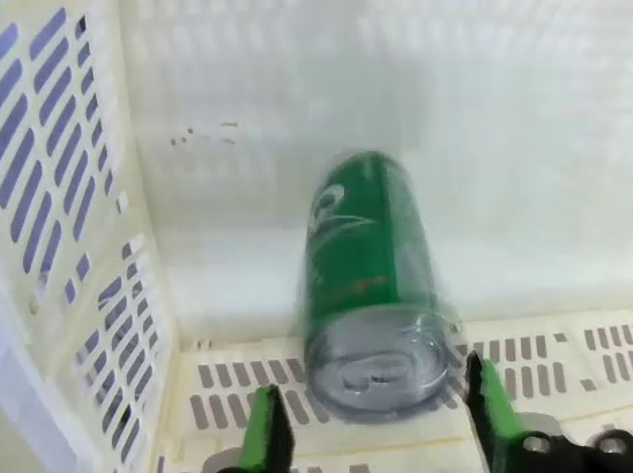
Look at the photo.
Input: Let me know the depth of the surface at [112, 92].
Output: ~21.5 cm.
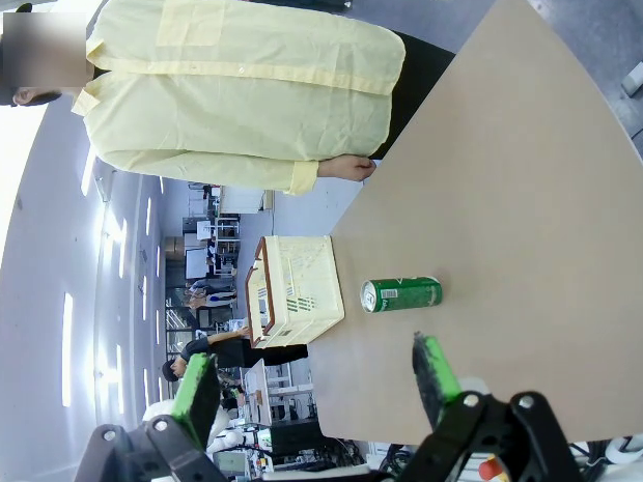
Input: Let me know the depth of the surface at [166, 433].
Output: ~9.5 cm.
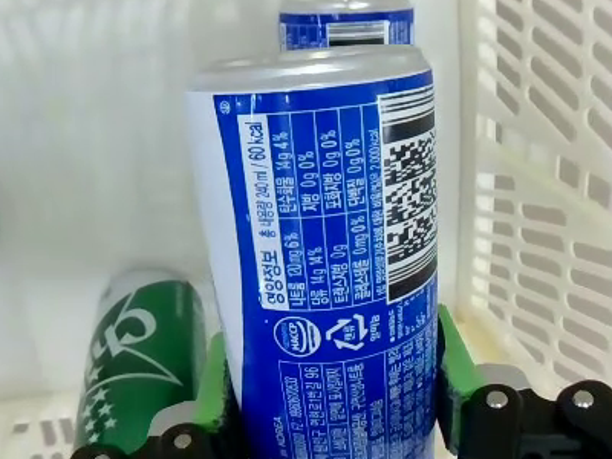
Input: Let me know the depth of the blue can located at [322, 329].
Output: ~10.8 cm.
